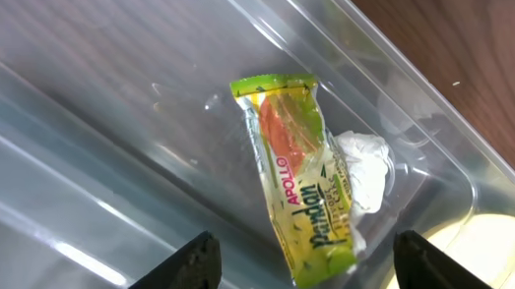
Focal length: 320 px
Tell me whether the jaws would still fall short of the crumpled white paper scrap once pushed 4 cm along their axis. (yes/no)
Answer: yes
Tell me whether the jaws would still fall short of the green-and-yellow wrapper once pushed 18 cm along their axis. (yes/no)
Answer: no
For the crumpled white paper scrap, what's the left/right correction for the gripper (cm)? Reply in plain English.
Answer: 4.1 cm right to line up with the crumpled white paper scrap.
Sideways distance, fingertips to the green-and-yellow wrapper (cm)? Tell me briefly.
Answer: Best guess: 0.4 cm left.
